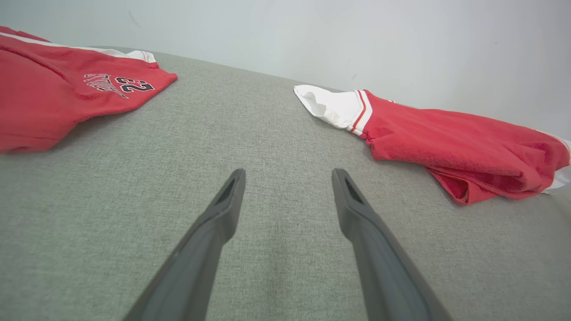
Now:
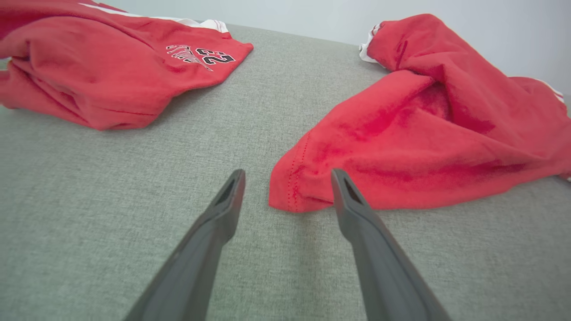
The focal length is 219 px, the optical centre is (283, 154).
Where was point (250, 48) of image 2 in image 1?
[174, 78]
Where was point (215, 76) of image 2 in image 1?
[129, 103]
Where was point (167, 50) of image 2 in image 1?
[85, 78]
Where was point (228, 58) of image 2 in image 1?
[148, 86]
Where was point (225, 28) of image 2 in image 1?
[152, 59]
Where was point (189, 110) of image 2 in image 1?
[97, 134]
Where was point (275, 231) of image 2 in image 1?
[160, 242]
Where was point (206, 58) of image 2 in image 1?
[124, 86]
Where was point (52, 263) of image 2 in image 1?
out of view
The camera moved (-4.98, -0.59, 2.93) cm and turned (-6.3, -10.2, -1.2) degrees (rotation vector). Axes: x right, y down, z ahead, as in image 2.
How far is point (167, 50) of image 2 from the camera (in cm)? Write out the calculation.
Match in image 1: (85, 78)
Lens distortion: too large to triangulate
Depth by eye ~ 21.5 cm
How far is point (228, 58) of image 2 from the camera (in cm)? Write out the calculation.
Match in image 1: (148, 86)
Lens distortion: small
Without the rotation = (148, 86) rotated by (6.3, 10.2, 1.2) degrees = (194, 64)
Parallax in x = 194 - 228 = -34 px
Pixels from centre = 194 - 283 = -89 px
Depth = (focal length * move right - pixels from centre * move ahead) / parallax = (219 * (-4.98) - (-89) * 2.93) / (-34) = (-1090.62 - (-260.77)) / (-34) = -829.85 / (-34) = 24.4 cm
